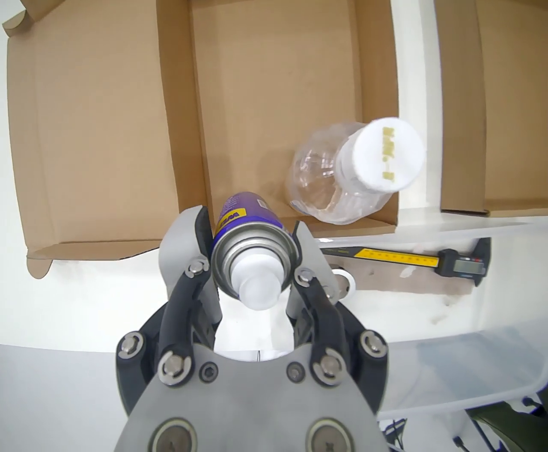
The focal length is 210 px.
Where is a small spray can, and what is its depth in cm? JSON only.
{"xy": [254, 258], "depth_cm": 9.5}
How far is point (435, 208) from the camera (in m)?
0.26
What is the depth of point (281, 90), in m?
0.24
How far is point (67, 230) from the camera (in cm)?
25.0
